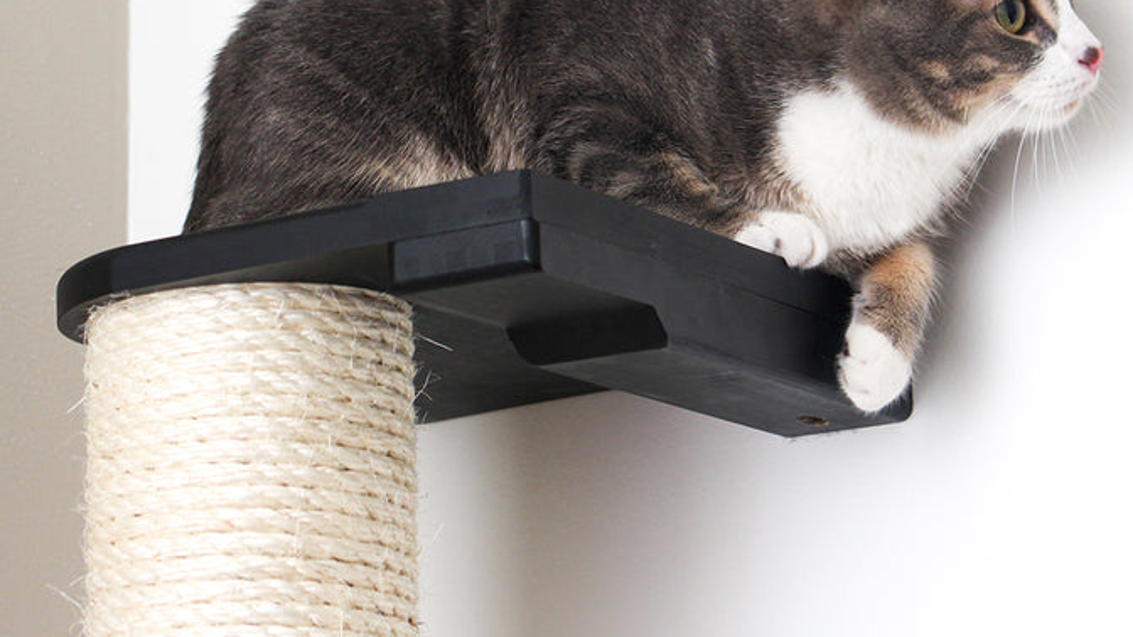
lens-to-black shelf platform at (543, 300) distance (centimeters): 89.8
